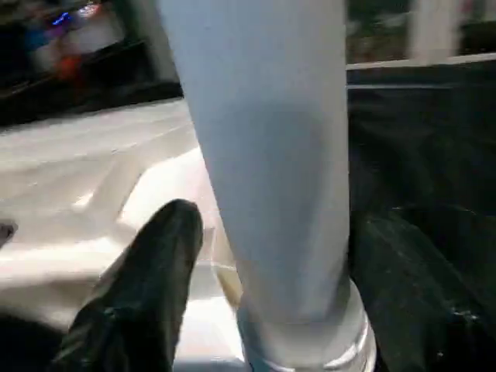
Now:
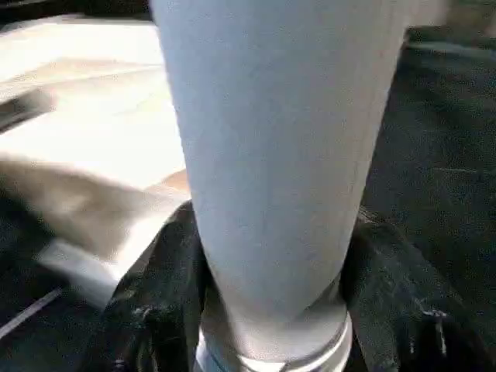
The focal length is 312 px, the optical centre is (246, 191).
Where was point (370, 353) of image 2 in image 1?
on the gripper
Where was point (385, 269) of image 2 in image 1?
on the gripper
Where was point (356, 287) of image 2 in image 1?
on the gripper
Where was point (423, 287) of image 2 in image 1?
on the gripper
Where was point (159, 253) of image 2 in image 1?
on the gripper
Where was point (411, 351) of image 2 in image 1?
on the gripper
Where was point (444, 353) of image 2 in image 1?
on the gripper
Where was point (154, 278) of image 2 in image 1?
on the gripper
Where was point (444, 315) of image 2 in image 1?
on the gripper
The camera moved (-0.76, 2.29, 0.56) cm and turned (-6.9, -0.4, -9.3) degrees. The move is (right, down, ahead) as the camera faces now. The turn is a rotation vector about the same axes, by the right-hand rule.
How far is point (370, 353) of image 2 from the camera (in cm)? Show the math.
In image 1: it moves with the camera, so can't triangulate
Depth ≈ 7.3 cm
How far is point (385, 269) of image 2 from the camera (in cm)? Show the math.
In image 1: it moves with the camera, so can't triangulate
Depth ≈ 6.9 cm
